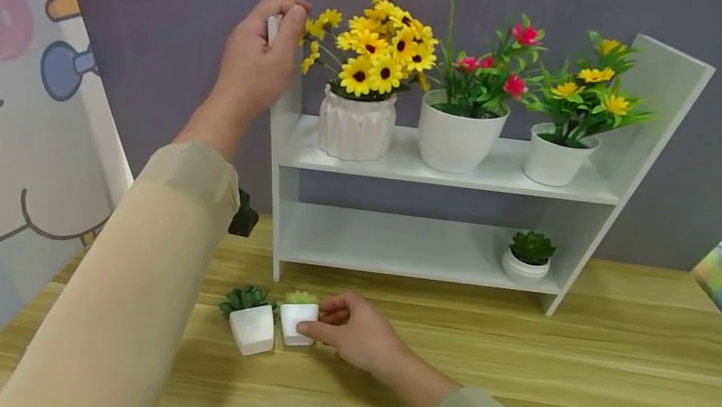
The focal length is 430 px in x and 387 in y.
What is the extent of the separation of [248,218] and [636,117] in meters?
0.407

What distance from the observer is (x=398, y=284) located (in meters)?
0.656

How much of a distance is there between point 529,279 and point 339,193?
31.0 centimetres

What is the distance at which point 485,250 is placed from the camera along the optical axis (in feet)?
2.211

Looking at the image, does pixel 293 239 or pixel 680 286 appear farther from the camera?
pixel 680 286

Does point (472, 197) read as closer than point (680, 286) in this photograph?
Yes

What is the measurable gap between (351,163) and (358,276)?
0.226 m

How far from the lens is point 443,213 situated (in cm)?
68.9

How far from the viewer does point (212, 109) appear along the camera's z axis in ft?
1.282

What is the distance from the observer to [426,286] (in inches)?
25.81

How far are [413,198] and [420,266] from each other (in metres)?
0.116

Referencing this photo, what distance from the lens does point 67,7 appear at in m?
0.526

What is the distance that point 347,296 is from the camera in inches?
21.32

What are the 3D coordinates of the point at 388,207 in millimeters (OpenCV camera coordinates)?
(43, 8, 696)

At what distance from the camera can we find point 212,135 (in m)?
0.380

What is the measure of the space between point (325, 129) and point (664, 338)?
57.7 centimetres

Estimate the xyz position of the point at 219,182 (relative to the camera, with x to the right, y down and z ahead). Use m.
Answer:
(-0.118, -0.019, 0.359)

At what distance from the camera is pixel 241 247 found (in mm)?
699

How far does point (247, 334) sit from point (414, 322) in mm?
224

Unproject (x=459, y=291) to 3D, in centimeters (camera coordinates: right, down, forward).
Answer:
(14.7, 14.7, 65.5)
